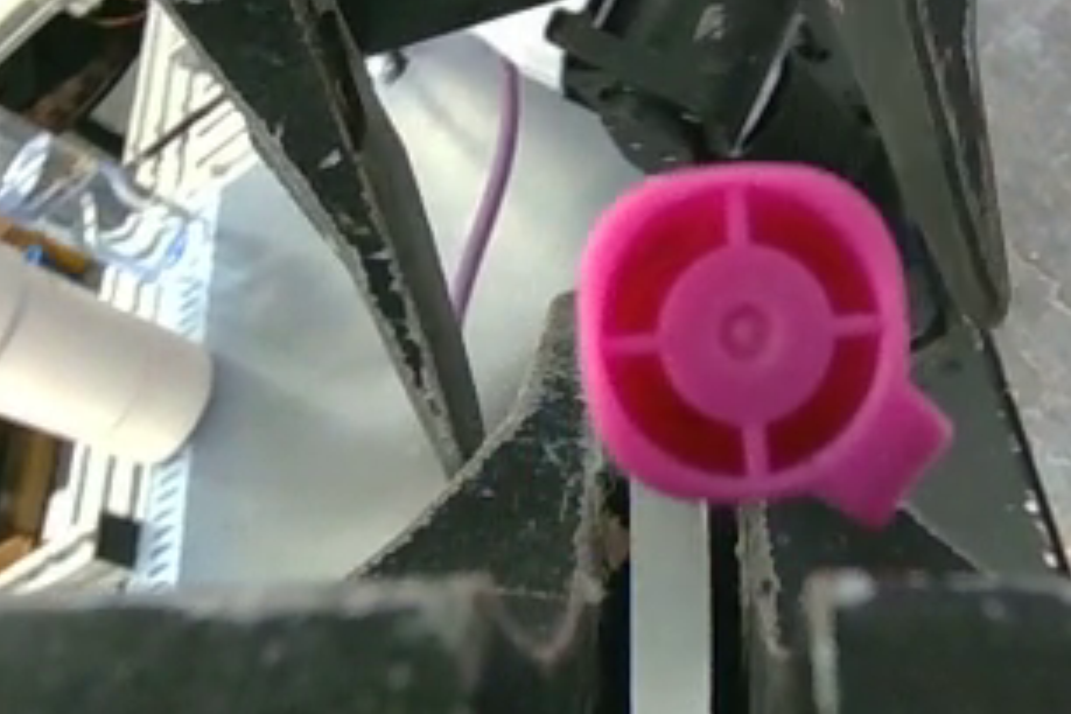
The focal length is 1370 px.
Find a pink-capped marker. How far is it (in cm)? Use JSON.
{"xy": [743, 309], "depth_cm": 8.1}
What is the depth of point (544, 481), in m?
0.094
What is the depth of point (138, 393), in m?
0.750
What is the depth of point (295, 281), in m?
0.794
